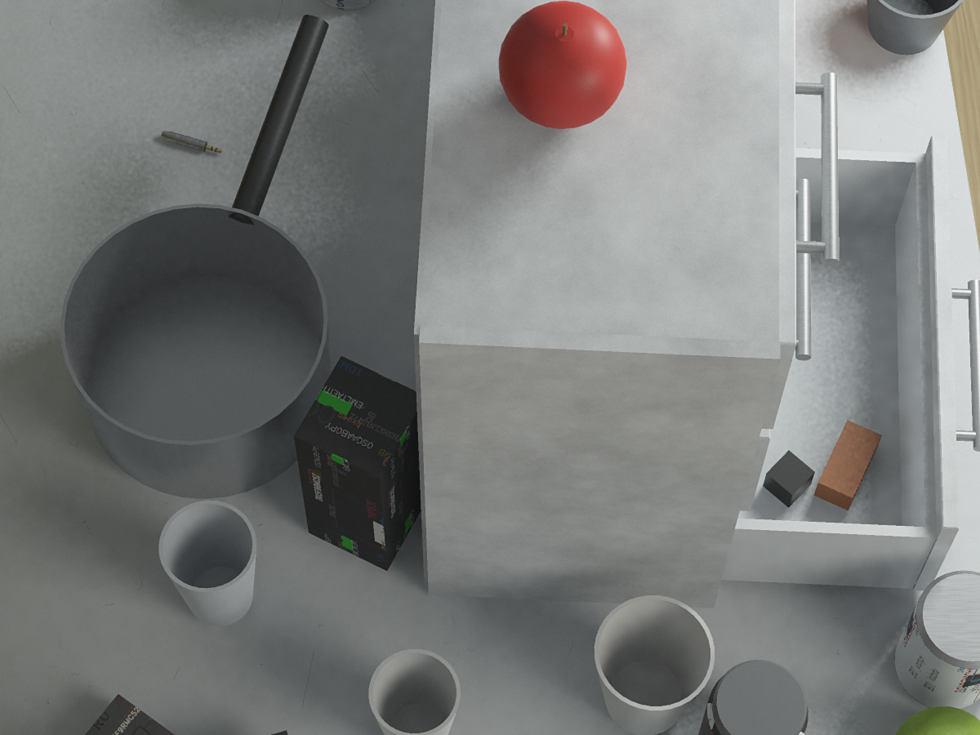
If I drew a straight line from the block @ (848, 465) to the cup @ (415, 693), how long would it be? 0.37 m.
If I drew a straight line from the pot @ (204, 328) to the spot at (243, 243), how long would it be? 0.08 m.
If I drew a straight line from the spot at (71, 695) to the spot at (129, 370), how long would it be? 0.27 m.
If I drew a straight line from the spot at (46, 75) to the spot at (82, 510), how long would it be? 0.39 m.
If I drew a straight line from the spot at (916, 310) to the spot at (407, 293), how long would it be? 0.41 m.
